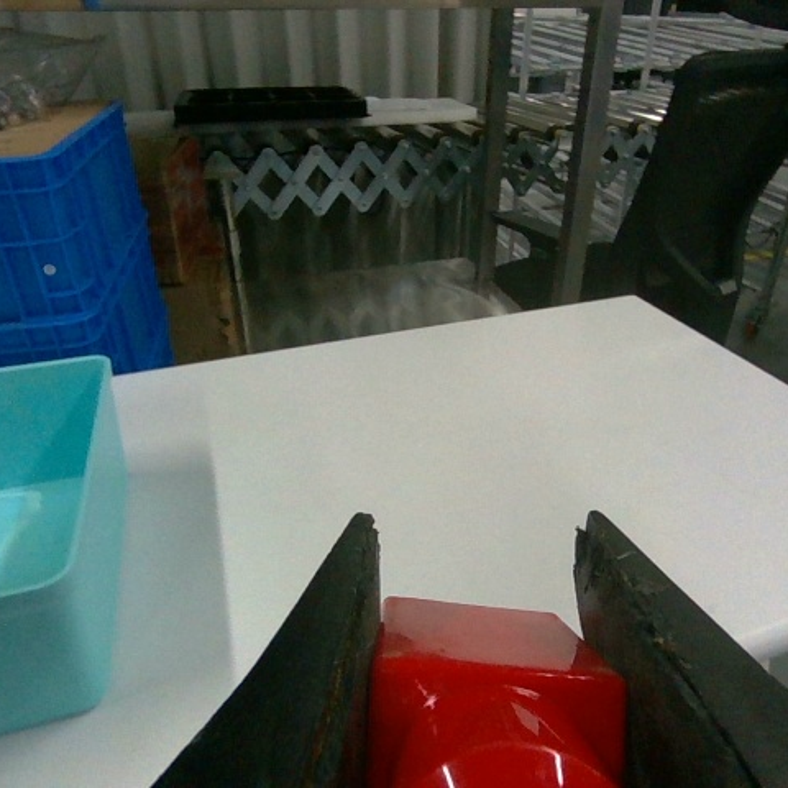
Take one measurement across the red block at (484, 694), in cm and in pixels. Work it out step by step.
Real size ≈ 3.1 cm
Endpoints: (371, 691), (624, 699)
Size in pixels = √((624 − 371)² + (699 − 691)²) = 253 px
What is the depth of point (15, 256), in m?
0.635
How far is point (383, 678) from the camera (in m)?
0.075
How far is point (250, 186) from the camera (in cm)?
153.2
